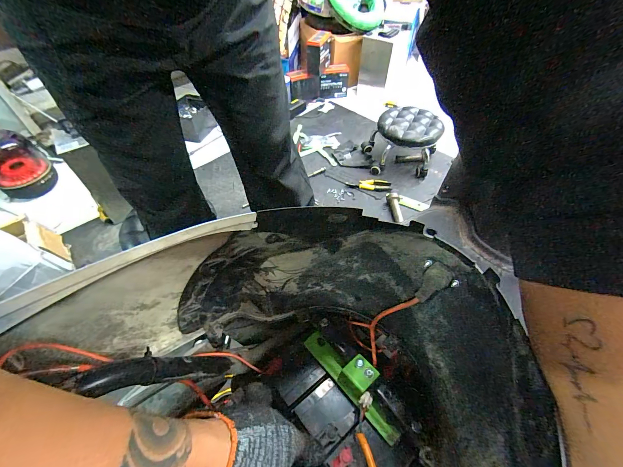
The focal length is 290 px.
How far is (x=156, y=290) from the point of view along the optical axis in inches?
14.01

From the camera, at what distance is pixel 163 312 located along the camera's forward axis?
1.256 feet

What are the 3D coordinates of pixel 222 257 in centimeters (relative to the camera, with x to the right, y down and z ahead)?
(-11.4, 3.1, 37.0)

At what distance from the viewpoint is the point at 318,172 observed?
131.4cm

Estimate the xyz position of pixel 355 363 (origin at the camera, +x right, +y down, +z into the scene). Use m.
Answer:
(0.069, 0.203, 0.449)

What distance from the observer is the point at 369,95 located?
1.83 m

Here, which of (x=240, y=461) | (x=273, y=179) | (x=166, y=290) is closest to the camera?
(x=240, y=461)

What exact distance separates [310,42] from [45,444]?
177.1cm

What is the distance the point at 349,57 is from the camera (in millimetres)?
1614

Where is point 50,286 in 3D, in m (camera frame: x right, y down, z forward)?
(-0.176, 0.036, 0.195)

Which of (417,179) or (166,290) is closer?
(166,290)

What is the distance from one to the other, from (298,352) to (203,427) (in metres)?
0.29

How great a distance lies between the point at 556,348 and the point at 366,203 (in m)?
1.06

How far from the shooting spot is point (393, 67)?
1.71 metres

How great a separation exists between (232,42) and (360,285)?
1.462 ft

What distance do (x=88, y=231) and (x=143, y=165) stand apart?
81.9 cm

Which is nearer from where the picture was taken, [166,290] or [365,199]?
[166,290]

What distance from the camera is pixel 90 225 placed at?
3.718ft

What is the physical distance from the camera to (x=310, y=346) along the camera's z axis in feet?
1.61

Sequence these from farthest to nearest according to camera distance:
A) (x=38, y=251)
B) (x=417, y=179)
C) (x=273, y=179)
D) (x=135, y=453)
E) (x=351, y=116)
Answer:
(x=351, y=116)
(x=417, y=179)
(x=38, y=251)
(x=273, y=179)
(x=135, y=453)

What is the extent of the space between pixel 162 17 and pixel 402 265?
49.3 centimetres

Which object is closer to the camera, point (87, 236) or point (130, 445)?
point (130, 445)

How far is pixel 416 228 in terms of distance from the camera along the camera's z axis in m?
0.33
